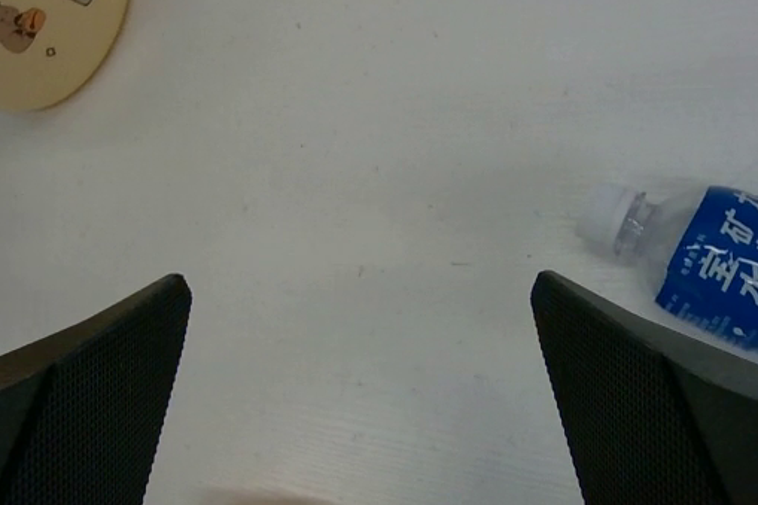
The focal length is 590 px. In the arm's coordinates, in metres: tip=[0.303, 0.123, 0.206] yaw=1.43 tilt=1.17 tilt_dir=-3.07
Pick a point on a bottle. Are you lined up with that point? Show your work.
Bottle: pixel (733, 261)
Spot straight below the gripper: (522, 315)
Offset right in the image ≈ 0.096 m
Offset up in the image ≈ 0.015 m
Image right, in the arm's axes = (cos(yaw), sin(yaw)) = (cos(1.43), sin(1.43)) = (0.140, 0.990)
Image up, in the arm's axes = (-sin(yaw), cos(yaw)) = (-0.990, 0.140)
Move = offset right × image right + offset up × image up = 0.096 × (0.140, 0.990) + 0.015 × (-0.990, 0.140) = (-0.001, 0.097) m
Goal = tip + move = (0.303, 0.123) + (-0.001, 0.097) = (0.302, 0.220) m
Distance to move = √((-0.001)² + 0.097²) = 0.097 m
Lined up (within 0.02 m)? 0.097 ≥ 0.02, so no
